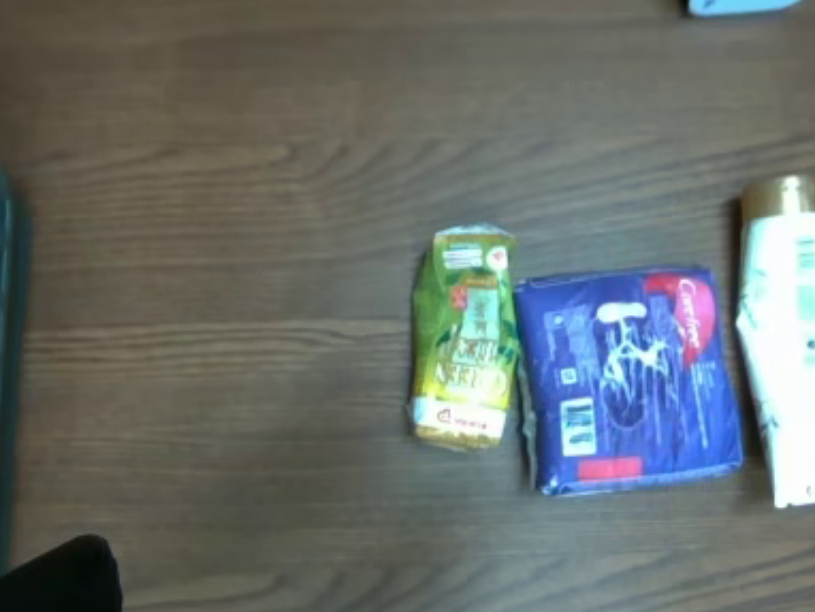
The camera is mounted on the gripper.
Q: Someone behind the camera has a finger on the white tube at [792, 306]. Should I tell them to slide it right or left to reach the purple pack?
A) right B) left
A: B
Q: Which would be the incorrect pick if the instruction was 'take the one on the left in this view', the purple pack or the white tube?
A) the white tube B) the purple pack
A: A
